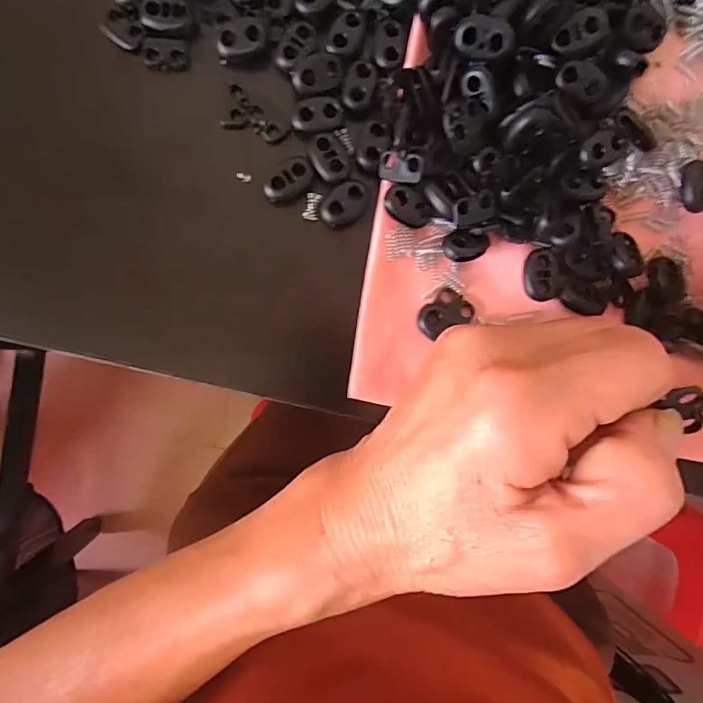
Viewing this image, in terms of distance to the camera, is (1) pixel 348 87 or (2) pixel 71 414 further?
(2) pixel 71 414

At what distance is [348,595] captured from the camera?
0.15 m

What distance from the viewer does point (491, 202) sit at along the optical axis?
0.19 meters

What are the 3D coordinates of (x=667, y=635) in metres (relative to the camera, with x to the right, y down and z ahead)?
(0.455, 0.408, 0.684)

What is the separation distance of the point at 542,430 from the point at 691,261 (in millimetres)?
152

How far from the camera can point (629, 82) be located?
0.20m

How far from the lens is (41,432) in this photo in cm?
87.7

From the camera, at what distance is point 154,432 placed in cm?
102.2

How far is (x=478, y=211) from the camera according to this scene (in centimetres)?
19.2

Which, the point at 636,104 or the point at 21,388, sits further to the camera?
the point at 21,388

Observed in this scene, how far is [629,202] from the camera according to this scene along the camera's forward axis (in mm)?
208

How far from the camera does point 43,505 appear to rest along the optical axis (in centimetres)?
80.7

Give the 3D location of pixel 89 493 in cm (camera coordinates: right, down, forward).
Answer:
(-51.8, 28.1, 94.1)

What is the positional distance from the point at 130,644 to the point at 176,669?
0.068ft

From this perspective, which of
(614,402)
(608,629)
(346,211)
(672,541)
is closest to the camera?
(614,402)

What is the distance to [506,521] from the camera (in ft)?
0.41

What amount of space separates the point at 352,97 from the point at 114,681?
0.24 m

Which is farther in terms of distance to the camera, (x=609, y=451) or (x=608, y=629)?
(x=608, y=629)

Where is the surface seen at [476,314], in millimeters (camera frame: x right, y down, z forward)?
(54, -16, 204)

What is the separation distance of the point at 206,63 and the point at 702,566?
1080mm

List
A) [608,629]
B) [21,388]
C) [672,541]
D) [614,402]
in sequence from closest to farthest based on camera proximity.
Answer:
[614,402] → [608,629] → [21,388] → [672,541]

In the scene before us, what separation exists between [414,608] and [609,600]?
26.60 inches

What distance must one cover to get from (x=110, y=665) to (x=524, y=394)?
169 mm
